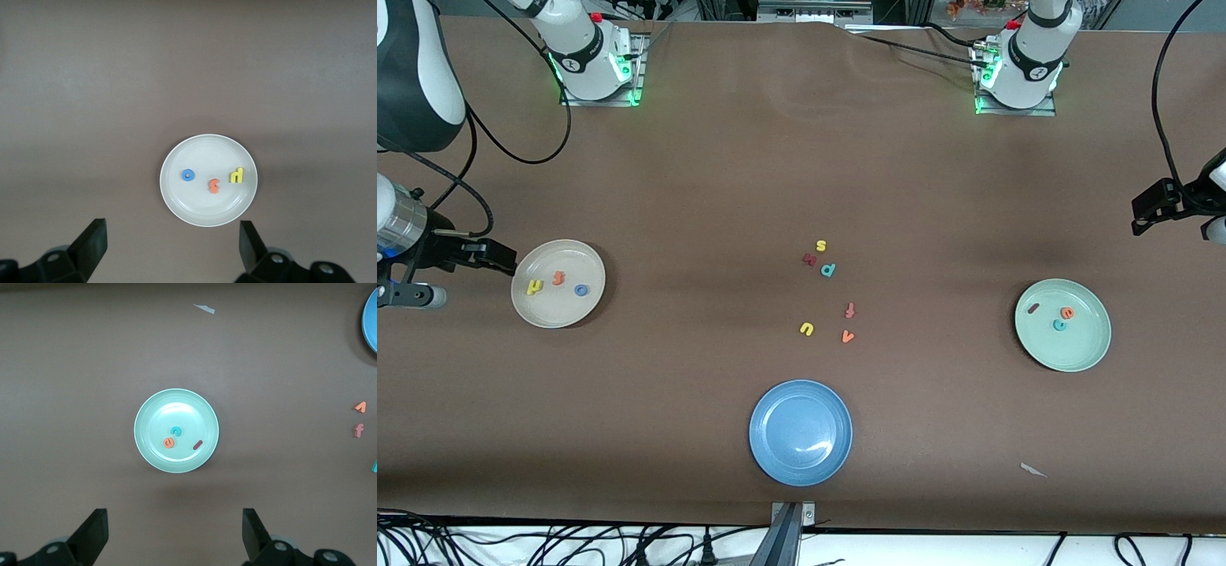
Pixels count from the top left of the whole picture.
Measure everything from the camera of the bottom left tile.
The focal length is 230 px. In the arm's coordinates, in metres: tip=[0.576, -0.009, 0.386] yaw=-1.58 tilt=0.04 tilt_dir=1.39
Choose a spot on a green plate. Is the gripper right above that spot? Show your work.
Green plate: at (177, 407)
Where the gripper would land: (192, 439)
Offset right in the picture ≈ -0.035 m
Offset up in the picture ≈ 0.079 m
Picture right, in the arm's axes = (cos(yaw), sin(yaw)) = (cos(-1.58), sin(-1.58)) = (-0.009, -1.000)
Picture up, in the arm's axes = (-sin(yaw), cos(yaw)) = (1.000, -0.009)
Move = offset right * picture right + offset up * picture up = -0.035 * (-0.009, -1.000) + 0.079 * (1.000, -0.009) = (0.079, 0.034) m
Goal = tip + move = (0.576, -0.009) + (0.079, 0.034) = (0.655, 0.025) m
Length of the move = sqrt(0.079^2 + 0.034^2) = 0.086 m
Lined up (within 0.02 m)? 0.086 >= 0.02, so no
